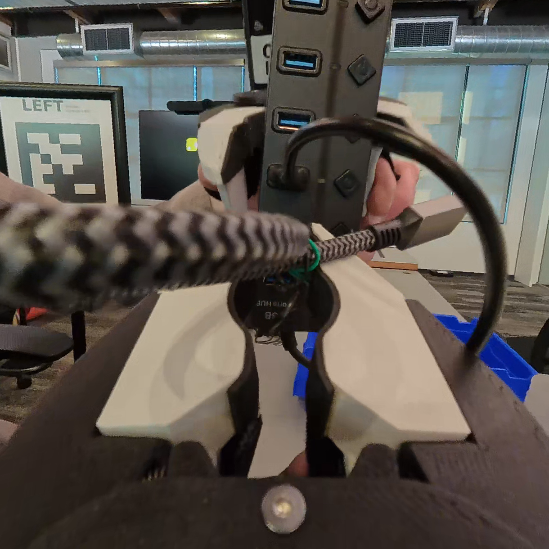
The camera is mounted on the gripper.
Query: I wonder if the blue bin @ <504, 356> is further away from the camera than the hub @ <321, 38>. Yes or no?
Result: Yes
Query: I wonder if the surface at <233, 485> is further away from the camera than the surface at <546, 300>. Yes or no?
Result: No
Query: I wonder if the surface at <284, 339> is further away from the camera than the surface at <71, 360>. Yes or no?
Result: No
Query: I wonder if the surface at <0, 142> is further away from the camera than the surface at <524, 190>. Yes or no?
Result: No
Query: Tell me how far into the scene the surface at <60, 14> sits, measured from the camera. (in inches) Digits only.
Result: 176.7
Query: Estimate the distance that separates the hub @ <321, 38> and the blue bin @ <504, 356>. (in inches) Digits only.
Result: 21.2
